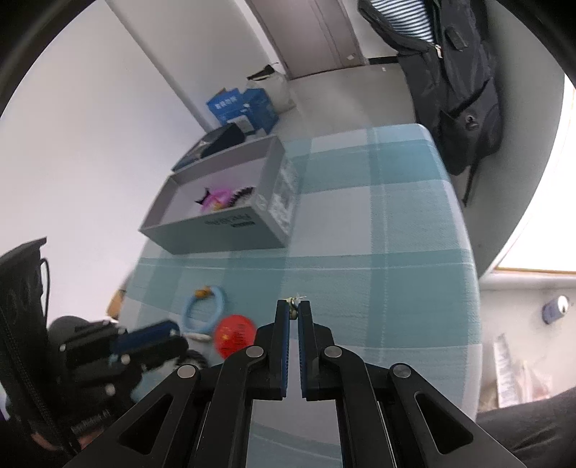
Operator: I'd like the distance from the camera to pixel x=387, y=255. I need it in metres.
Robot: 0.161
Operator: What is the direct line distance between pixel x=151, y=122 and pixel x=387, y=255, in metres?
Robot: 1.231
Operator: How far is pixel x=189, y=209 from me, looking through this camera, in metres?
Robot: 0.305
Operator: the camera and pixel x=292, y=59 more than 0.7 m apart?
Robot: yes
